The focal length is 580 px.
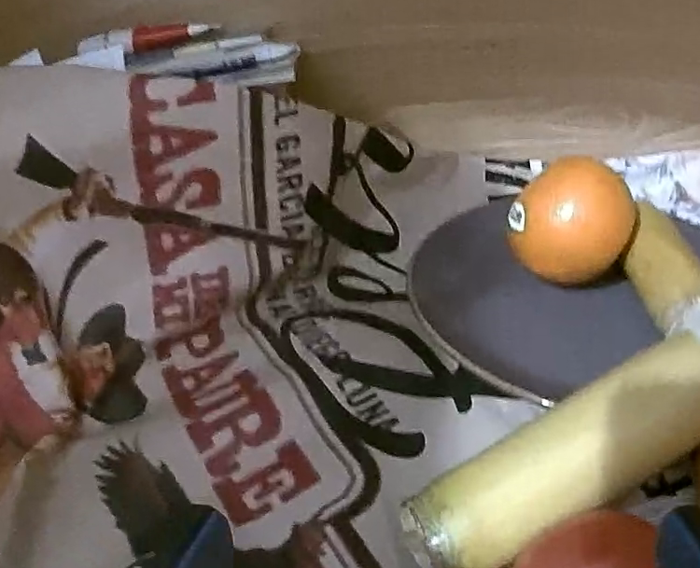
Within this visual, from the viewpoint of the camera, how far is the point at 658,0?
33.3 centimetres

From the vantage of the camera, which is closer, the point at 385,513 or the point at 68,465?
the point at 385,513

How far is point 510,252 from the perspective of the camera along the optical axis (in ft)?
1.011

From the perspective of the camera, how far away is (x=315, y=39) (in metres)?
0.340

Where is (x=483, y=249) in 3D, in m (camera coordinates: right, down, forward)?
(0.072, -0.019, 0.308)

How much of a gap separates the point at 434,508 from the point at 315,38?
289 millimetres

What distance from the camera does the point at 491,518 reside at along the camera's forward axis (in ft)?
0.491

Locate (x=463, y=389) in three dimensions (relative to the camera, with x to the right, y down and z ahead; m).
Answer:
(0.047, 0.044, 0.235)

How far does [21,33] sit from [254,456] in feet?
1.004

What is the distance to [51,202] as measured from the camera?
231 millimetres

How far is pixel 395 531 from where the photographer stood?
0.182 metres

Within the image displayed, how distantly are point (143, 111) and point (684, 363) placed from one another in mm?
226

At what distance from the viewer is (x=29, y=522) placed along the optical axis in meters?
0.184

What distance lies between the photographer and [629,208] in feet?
0.850

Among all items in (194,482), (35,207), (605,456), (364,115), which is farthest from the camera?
(364,115)

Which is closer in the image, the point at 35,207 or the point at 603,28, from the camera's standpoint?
the point at 35,207

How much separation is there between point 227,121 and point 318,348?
0.109 m

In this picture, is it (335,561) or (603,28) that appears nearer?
(335,561)

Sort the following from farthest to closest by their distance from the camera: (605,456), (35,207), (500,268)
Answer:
(500,268) → (35,207) → (605,456)

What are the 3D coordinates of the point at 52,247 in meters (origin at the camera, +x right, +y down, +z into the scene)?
(-0.138, -0.020, 0.241)

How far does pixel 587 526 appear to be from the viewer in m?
0.131

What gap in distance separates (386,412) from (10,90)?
8.55 inches

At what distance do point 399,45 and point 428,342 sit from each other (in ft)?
0.658
